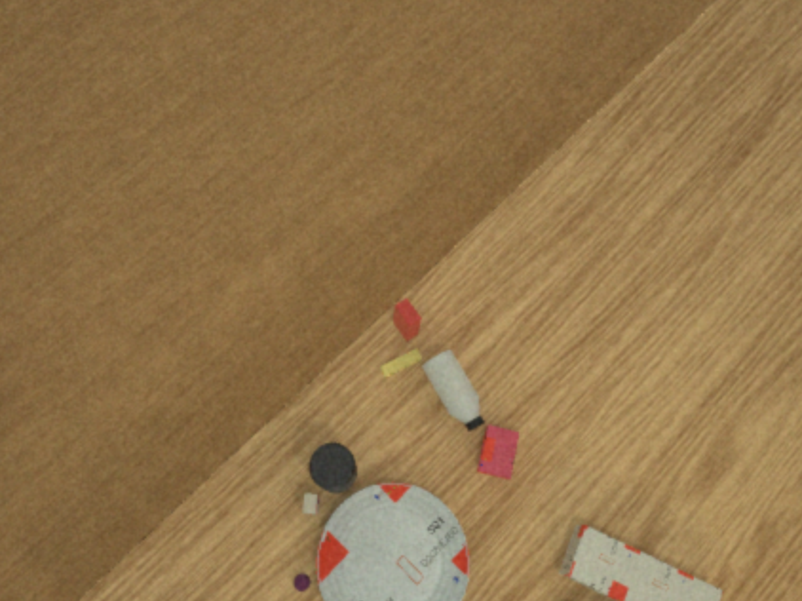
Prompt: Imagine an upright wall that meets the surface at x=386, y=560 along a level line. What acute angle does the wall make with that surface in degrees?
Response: about 90 degrees

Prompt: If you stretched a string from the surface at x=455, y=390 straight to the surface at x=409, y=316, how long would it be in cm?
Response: about 13.7 centimeters

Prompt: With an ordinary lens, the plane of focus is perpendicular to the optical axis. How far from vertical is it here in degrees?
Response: about 73 degrees

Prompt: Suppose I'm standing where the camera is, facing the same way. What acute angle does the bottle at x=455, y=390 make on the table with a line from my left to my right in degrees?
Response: about 60 degrees

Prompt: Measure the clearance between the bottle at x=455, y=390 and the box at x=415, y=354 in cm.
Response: about 1.4 centimeters

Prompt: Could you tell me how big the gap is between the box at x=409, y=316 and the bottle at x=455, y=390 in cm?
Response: about 5.2 centimeters

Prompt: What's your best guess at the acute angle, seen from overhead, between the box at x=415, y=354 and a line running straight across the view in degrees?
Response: about 27 degrees

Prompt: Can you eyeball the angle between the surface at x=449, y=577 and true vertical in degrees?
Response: about 67 degrees

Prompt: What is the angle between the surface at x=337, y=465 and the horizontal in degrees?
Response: about 0 degrees

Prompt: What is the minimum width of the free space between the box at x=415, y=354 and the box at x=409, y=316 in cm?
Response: about 1.9 centimeters

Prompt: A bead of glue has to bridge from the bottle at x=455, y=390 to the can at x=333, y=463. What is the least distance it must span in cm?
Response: about 16.4 centimeters

